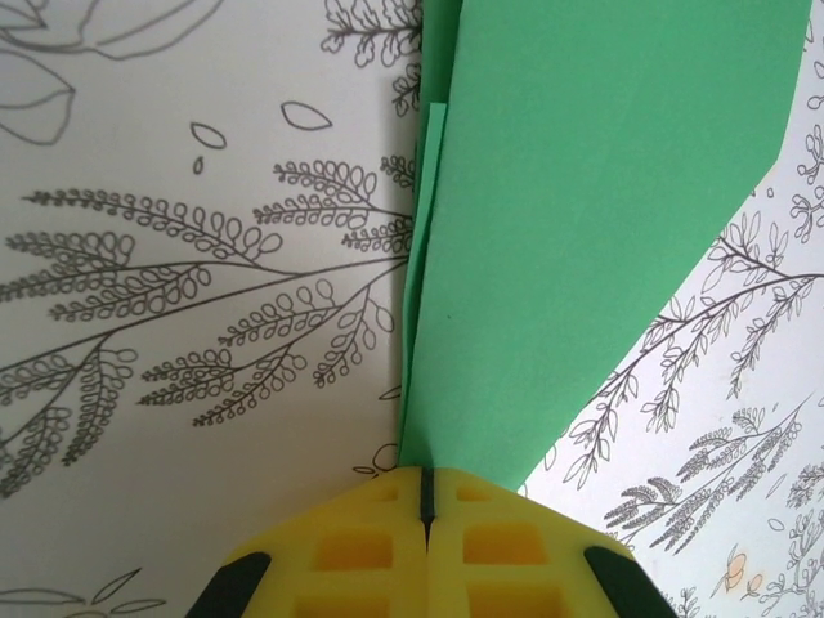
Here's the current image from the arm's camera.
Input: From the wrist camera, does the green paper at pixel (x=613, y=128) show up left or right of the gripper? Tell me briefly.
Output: Right, I think.
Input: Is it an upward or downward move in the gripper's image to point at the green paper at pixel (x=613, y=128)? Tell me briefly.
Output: Up, as the camera sees it.
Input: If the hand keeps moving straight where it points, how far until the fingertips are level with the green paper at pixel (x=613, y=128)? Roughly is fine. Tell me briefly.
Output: About 3 centimetres along the axis.
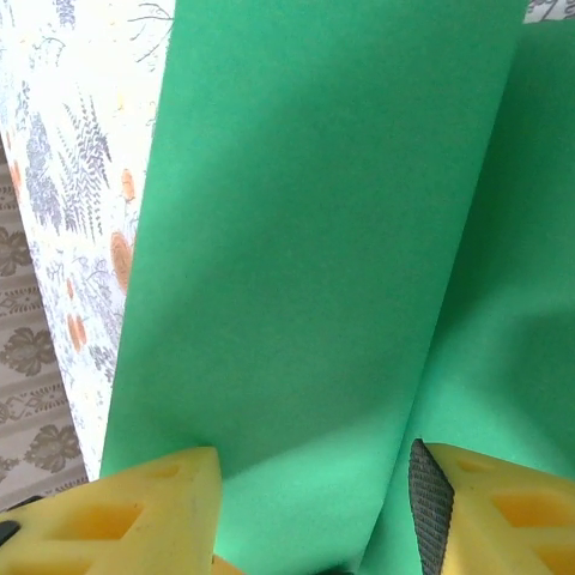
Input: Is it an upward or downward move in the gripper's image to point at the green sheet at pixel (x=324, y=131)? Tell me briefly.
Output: Up, as the camera sees it.
